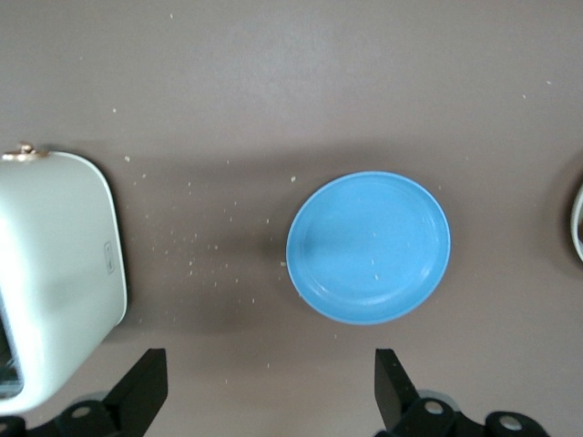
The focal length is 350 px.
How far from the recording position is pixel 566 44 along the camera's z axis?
0.379m

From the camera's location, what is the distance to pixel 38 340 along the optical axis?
304mm

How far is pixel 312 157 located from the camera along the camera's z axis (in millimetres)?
415

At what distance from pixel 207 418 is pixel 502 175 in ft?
1.765

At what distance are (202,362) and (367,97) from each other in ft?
1.372

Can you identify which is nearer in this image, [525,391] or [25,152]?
[25,152]

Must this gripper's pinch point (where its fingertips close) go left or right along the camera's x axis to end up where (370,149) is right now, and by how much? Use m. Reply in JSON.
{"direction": "right", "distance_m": 0.099}

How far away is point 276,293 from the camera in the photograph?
1.546 ft

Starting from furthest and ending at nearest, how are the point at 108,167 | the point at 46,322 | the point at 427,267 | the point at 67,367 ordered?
1. the point at 427,267
2. the point at 108,167
3. the point at 67,367
4. the point at 46,322

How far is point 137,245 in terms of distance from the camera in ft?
1.468

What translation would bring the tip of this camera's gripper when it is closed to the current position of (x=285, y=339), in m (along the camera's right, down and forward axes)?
(-0.002, 0.101, 0.330)

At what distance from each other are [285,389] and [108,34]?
507 mm

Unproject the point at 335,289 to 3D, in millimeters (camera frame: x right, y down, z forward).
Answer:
(54, 88, 461)

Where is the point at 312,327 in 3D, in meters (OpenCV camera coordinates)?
(0.026, 0.145, 0.488)

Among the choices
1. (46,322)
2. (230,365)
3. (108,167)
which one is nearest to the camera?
(46,322)

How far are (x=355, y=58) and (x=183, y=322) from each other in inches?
15.68

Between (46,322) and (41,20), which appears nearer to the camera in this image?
(46,322)

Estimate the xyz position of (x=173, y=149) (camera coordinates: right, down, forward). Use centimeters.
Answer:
(-14.1, -8.5, 41.1)

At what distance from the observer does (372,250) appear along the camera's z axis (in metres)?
0.446

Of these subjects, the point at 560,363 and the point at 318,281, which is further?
the point at 560,363

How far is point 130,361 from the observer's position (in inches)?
19.84

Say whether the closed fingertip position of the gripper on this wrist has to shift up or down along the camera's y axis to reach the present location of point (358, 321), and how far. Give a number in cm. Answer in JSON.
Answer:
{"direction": "down", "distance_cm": 6.7}

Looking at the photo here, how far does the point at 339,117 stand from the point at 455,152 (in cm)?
14.4

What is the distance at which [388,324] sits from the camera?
488mm

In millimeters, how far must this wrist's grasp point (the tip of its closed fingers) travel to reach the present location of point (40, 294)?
247

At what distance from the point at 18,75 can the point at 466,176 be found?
20.57 inches

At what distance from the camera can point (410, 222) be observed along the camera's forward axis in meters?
0.434
